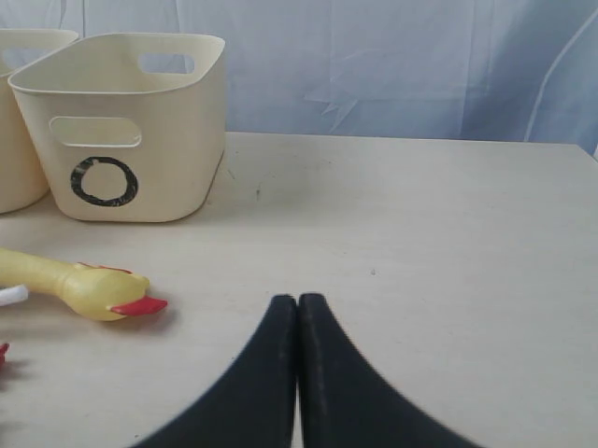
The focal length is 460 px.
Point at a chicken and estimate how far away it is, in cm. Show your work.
Pixel: (103, 293)
Edges: (77, 312), (85, 264)
Apparent size = √((85 - 77)² + (312 - 264)²) = 49 px
Actual size ≈ 3.9 cm
Depth = focal length × actual size / apparent size = 460 × 3.9 / 49 = 36.6 cm
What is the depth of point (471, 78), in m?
0.77
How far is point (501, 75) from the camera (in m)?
0.76
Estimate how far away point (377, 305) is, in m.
0.39
